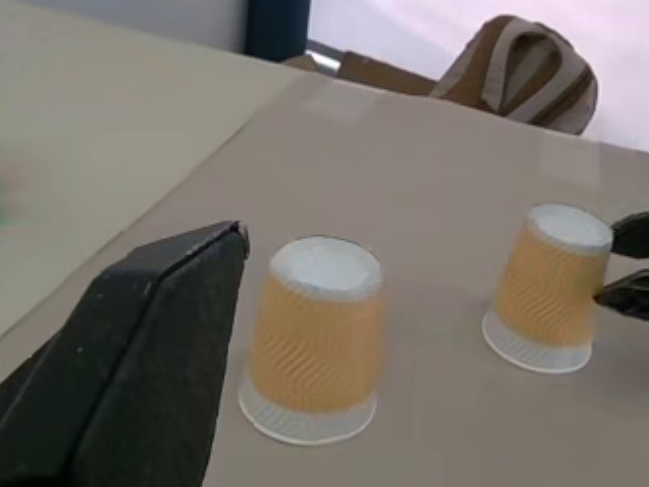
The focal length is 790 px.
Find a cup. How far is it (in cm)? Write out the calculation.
Pixel: (538, 323)
Opposite edges: (530, 370), (562, 204)
Size in pixels = sqrt((562 - 530)^2 + (370 - 204)^2) = 169 px
True size ≈ 10.1 cm
Depth = focal length * true size / size in pixels = 790 * 10.1 / 169 = 47.2 cm
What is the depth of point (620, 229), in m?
0.488
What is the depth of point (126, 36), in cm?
86.0
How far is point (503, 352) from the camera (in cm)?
47.2
